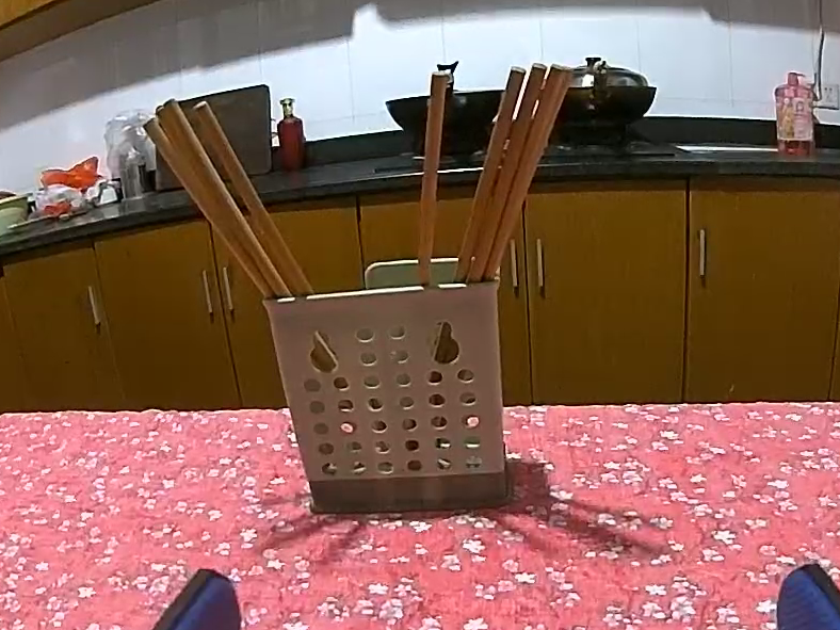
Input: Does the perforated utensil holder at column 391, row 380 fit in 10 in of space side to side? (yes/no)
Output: yes
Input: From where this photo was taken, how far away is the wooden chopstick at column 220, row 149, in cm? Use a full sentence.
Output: The distance from the camera to the wooden chopstick at column 220, row 149 is 31.9 cm.
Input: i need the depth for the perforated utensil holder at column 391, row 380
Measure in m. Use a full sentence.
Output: The camera sees the perforated utensil holder at column 391, row 380 at a depth of 0.373 m.
